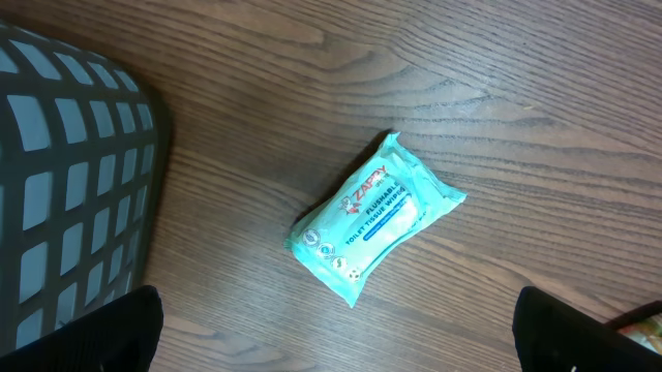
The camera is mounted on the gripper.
Prompt: Answer this for the image: the point at (235,184) closer to the camera than the point at (80,272)?
Response: no

Prompt: Answer this for the image: the point at (82,323) closer to the camera than the point at (399,36)?
Response: yes

Prompt: Where along the depth axis is the point at (160,50), counting from the camera?
Response: roughly 261 millimeters

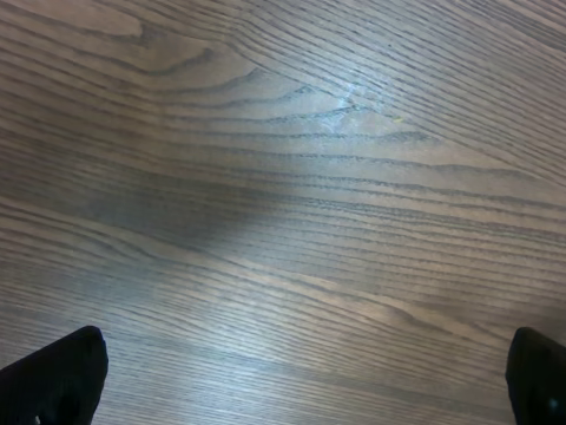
Prompt: Where along the depth axis is the point at (442,325), counting from the camera?
Response: roughly 296 millimeters

